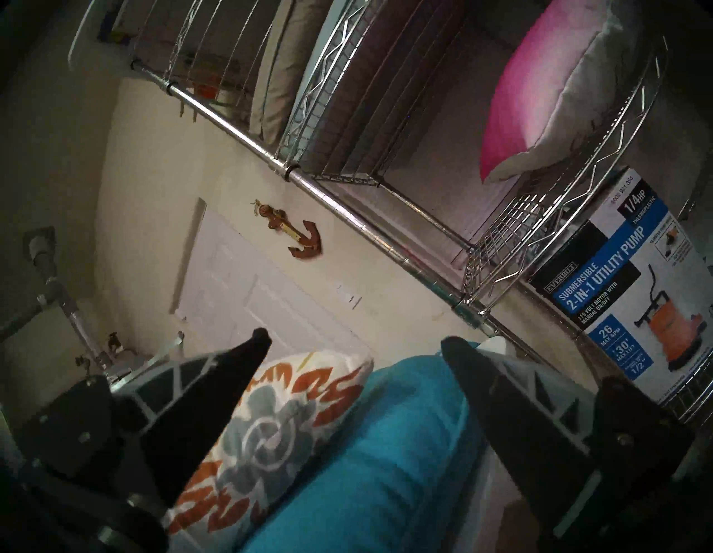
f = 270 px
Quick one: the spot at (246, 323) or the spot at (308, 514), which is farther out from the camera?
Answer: The spot at (246, 323) is deeper.
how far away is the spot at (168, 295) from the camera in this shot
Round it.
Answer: Its depth is about 1.7 meters.
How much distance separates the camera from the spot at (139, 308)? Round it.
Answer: I'd say 1.9 meters.
